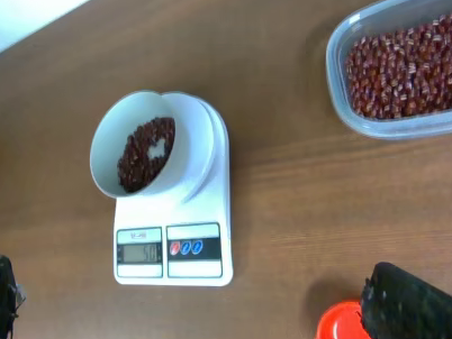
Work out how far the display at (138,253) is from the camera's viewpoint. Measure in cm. 42.1 cm.
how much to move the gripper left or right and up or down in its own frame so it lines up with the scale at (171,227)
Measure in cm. Left: 2.8 cm; down: 18.1 cm.
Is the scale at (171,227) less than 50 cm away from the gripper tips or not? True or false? True.
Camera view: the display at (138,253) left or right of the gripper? Left.
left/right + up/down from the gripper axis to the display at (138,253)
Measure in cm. Left: 6.6 cm; down: 21.8 cm.
